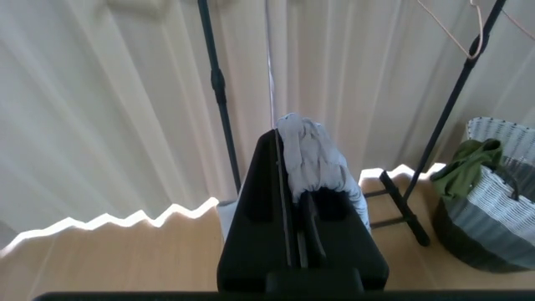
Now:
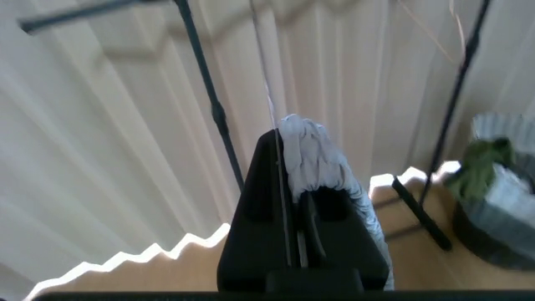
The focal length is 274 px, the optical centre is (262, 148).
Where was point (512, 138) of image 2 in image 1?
[504, 142]
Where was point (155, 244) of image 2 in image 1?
[140, 211]
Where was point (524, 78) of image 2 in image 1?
[524, 86]
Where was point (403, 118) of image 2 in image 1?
[400, 112]
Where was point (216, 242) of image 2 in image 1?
[201, 213]
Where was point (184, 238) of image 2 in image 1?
[169, 208]
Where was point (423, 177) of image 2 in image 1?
[411, 174]
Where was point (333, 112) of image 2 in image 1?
[332, 96]
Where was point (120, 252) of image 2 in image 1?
[106, 214]
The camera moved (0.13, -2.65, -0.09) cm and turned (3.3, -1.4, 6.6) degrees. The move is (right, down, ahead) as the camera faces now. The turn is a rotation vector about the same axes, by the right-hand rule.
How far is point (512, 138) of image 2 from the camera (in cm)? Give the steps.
In image 1: (504, 142)
Lens distortion: too large to triangulate
Estimated depth ~ 100.3 cm
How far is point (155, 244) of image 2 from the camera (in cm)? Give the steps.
In image 1: (140, 211)
Lens distortion: small
Corrected for the turn = (140, 211) rotated by (-3.3, 1.4, -6.6) degrees = (155, 240)
Disparity in y = 240 - 244 = -4 px, too small to triangulate
Estimated depth ~ 126.4 cm
